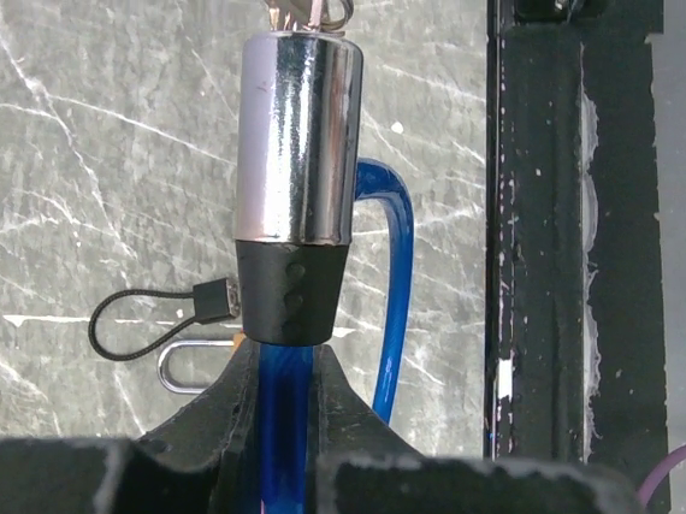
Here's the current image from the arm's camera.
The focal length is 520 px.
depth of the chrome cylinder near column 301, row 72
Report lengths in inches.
Depth: 3.7in.

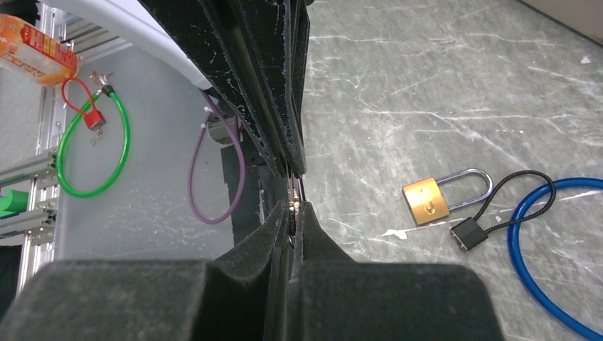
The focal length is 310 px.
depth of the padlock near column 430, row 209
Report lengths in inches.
Depth: 16.5in.

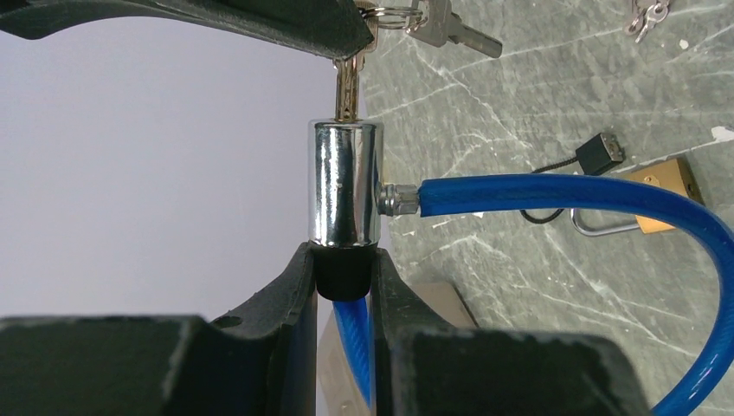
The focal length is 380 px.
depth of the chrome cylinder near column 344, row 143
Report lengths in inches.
Depth: 4.3in.

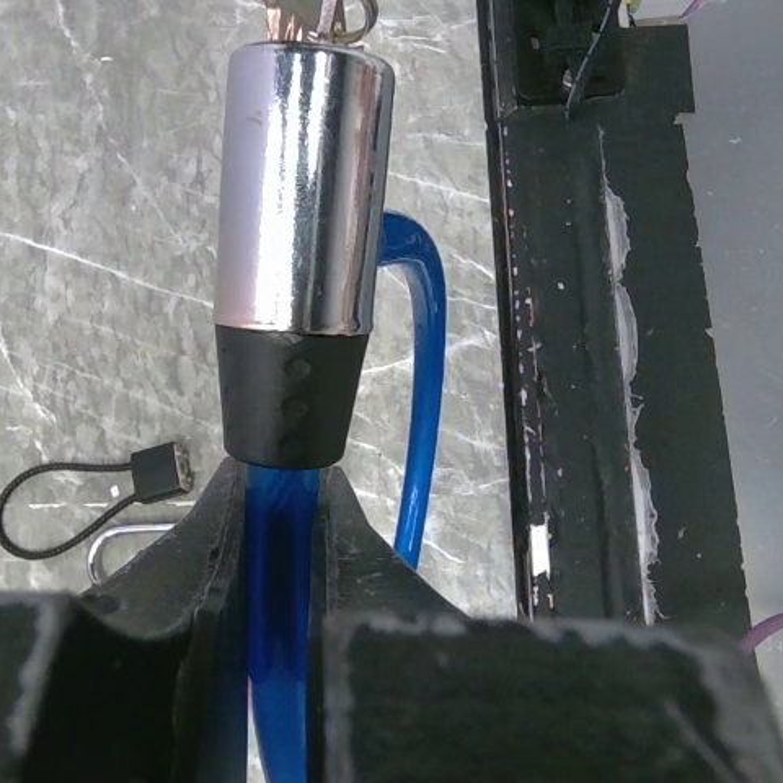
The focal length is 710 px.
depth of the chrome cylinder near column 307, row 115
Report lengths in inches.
Depth: 3.7in.

